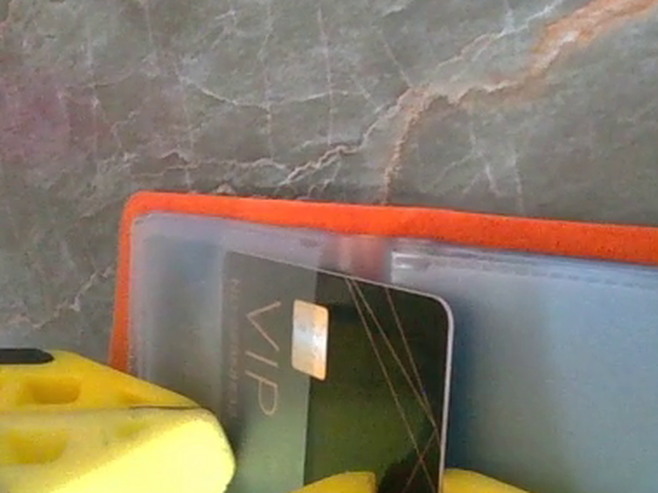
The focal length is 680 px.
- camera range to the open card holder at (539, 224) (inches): 3.6
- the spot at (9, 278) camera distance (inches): 7.4
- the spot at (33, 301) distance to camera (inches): 7.1
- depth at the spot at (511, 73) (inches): 3.7
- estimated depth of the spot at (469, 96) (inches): 3.9
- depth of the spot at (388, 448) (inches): 3.7
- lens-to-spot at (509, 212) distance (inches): 3.8
